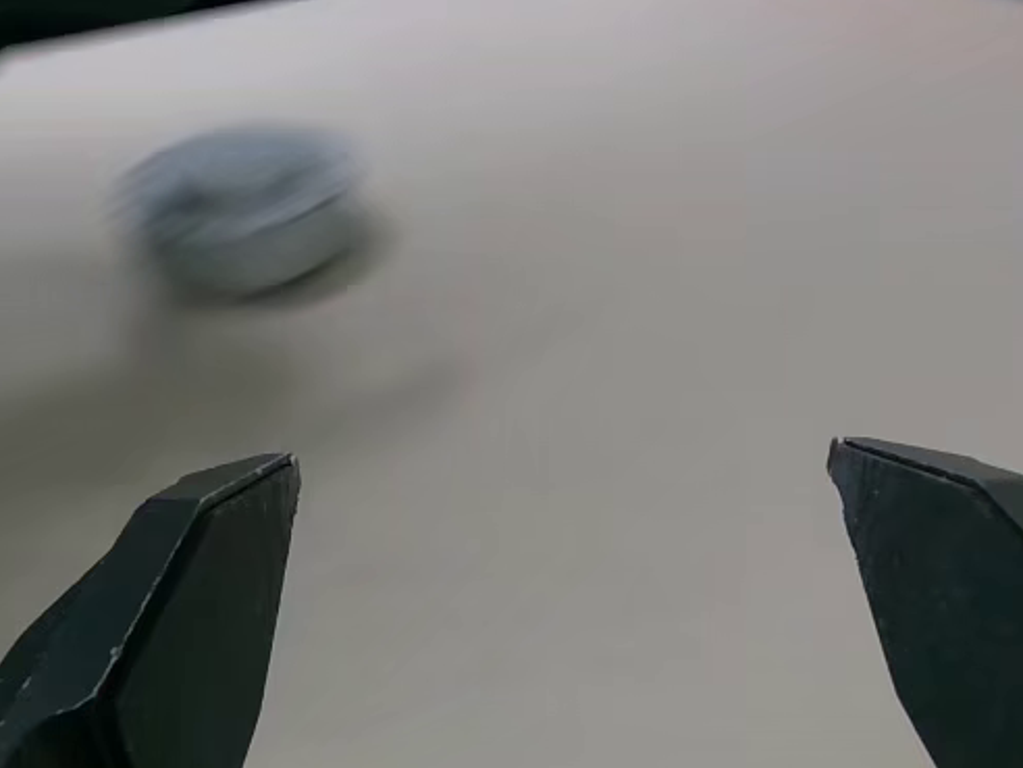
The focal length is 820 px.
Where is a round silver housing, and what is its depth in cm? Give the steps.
Location: (248, 207)
Opposite edges: (142, 249), (354, 169)
Size in the image = sqrt((354 - 142)^2 + (249 - 169)^2) = 227 px
Real size: about 9.0 cm
Depth = focal length * real size / size in the image = 820 * 9.0 / 227 = 32.5 cm
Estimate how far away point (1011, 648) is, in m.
0.070
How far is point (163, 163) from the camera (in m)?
0.341
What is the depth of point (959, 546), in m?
0.078
